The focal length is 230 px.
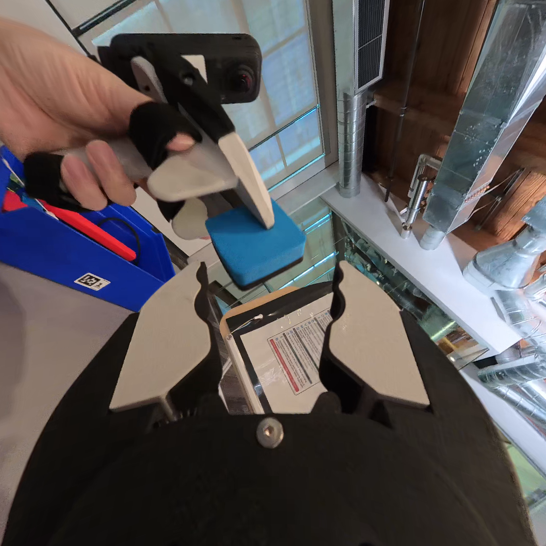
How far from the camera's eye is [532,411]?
247.6 cm

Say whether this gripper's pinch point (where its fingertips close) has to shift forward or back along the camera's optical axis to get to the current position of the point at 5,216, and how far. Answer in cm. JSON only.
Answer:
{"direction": "forward", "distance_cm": 11.8}

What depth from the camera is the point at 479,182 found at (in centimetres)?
185.6

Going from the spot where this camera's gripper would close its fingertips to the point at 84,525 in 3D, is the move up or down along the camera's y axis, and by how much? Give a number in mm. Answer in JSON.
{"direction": "down", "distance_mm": 49}

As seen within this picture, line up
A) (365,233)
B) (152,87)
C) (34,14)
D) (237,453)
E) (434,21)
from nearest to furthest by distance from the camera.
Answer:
1. (237,453)
2. (152,87)
3. (34,14)
4. (434,21)
5. (365,233)

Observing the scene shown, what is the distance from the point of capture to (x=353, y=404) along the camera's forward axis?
0.223 ft

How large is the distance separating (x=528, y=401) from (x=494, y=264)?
5.580 ft

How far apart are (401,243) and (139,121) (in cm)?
332.8

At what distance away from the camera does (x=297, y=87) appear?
9.190ft

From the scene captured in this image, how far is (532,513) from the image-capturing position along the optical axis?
8.181ft

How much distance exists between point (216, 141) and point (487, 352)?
317.4cm

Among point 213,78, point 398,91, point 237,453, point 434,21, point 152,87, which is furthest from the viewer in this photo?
point 398,91

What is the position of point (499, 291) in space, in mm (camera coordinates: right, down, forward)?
(2207, 179, 2235)

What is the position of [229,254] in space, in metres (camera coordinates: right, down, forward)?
(-0.025, -0.011, 0.131)

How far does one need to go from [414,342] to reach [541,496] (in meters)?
4.62

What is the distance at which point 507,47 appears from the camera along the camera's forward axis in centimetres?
121.3

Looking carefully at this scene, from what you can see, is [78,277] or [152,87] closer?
[152,87]

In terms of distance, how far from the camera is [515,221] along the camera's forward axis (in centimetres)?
241.3

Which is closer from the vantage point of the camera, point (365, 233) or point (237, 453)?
point (237, 453)

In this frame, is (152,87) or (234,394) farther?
(234,394)

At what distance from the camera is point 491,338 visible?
7.320 ft

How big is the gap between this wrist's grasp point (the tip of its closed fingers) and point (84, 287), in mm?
401

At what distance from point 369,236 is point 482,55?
6.466 feet

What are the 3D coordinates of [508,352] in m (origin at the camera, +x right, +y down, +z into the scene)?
(2.676, 0.907, 2.605)

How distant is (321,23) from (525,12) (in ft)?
6.59

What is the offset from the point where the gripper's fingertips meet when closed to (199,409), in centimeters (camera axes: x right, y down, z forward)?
(-1.7, 4.1, -8.8)

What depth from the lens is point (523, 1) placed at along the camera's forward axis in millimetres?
1075
